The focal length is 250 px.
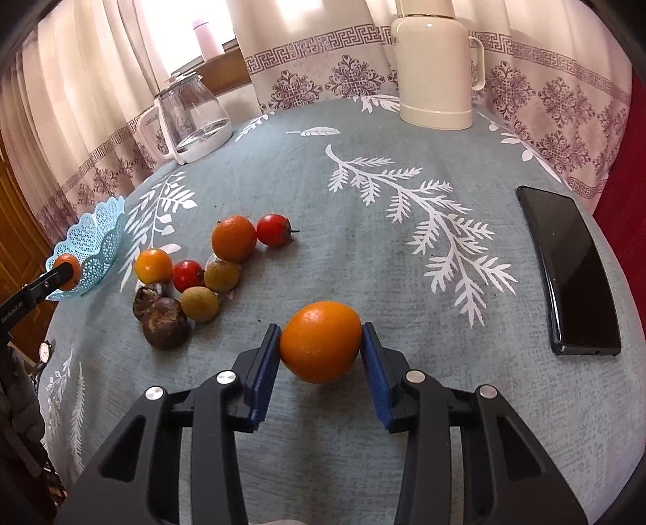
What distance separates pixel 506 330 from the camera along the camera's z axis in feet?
0.370

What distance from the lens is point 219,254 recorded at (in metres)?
0.187

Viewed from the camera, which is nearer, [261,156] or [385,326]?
[385,326]

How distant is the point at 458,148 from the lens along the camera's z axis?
0.814ft

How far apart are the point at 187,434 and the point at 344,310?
0.412 feet

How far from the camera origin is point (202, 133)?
0.462 meters

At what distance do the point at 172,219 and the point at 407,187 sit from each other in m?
0.294

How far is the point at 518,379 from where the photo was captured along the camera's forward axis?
9.2cm

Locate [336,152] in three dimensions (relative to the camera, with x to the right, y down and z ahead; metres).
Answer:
(0.020, -0.142, 0.287)

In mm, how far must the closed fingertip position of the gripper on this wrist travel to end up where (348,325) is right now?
27

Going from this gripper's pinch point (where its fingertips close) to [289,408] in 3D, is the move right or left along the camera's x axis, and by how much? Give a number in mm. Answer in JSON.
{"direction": "left", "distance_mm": 18}

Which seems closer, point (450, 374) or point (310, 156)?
point (450, 374)

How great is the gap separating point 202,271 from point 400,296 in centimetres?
15.3

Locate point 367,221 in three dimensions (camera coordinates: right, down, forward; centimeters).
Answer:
(3.8, -3.6, 19.6)

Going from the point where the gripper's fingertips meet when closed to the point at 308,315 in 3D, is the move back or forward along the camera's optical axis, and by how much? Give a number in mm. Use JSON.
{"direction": "back", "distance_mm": 19}

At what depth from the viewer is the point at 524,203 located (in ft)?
0.534

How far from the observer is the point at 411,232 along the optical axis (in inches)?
7.03

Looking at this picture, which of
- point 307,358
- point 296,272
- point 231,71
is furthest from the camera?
point 231,71

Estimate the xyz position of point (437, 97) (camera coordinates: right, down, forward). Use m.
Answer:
(0.167, -0.241, 0.266)

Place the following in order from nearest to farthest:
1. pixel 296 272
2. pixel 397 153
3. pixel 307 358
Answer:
pixel 307 358, pixel 296 272, pixel 397 153

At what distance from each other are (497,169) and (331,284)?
0.741ft

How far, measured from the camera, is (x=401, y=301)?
0.145 metres

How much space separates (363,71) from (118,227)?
57.5cm

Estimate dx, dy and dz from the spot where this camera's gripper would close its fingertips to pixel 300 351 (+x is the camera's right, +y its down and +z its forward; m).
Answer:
(-0.010, 0.000, -0.029)

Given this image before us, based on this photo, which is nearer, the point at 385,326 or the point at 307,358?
the point at 307,358

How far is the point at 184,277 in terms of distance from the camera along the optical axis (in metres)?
0.179
